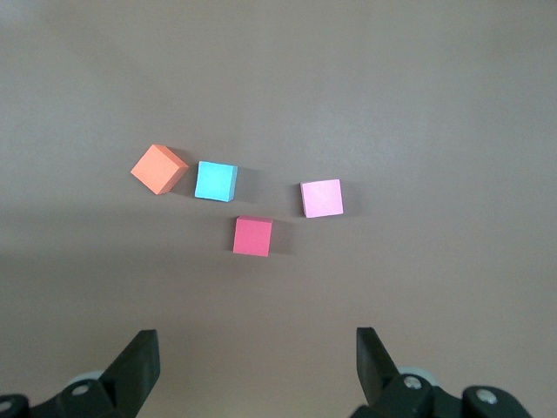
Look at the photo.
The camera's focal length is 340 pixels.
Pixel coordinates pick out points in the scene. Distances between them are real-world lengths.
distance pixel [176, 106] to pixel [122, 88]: 104 mm
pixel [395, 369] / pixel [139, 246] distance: 612 mm
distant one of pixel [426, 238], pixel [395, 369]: pixel [426, 238]
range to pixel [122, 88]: 609 mm
